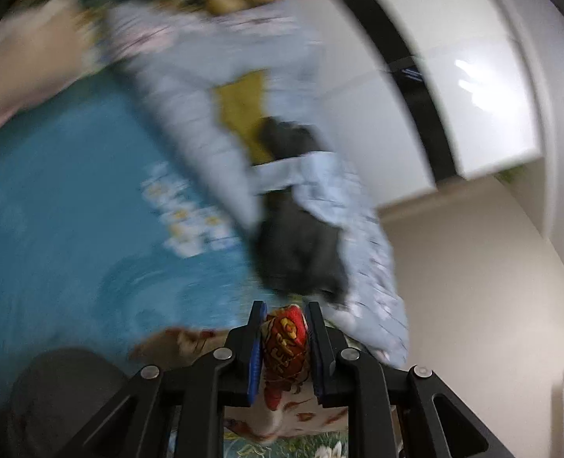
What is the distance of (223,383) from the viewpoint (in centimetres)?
6.3

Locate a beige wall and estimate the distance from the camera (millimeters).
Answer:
(474,282), 1999 millimeters

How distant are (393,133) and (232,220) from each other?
1577 mm

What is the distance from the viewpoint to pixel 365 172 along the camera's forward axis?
5.958 ft

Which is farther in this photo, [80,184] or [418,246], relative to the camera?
[418,246]

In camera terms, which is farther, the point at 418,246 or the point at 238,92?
the point at 418,246

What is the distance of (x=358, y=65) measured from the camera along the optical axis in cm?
131.2

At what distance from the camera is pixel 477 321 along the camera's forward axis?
5.621ft

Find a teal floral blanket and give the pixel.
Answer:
(44, 223)

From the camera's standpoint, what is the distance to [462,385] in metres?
1.401

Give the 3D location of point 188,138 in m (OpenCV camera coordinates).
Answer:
(-0.186, -0.182, 0.432)

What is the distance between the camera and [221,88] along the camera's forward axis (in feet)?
1.865

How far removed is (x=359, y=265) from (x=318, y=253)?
545 millimetres

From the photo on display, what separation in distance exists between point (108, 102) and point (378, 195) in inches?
77.05

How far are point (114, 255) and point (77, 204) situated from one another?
99 millimetres

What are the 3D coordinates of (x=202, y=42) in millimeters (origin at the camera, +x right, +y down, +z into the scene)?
(-229, -548, 515)

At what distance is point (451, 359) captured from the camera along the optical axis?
5.448 ft

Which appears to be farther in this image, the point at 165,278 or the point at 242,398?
the point at 165,278

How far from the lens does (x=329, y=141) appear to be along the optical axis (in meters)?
1.713
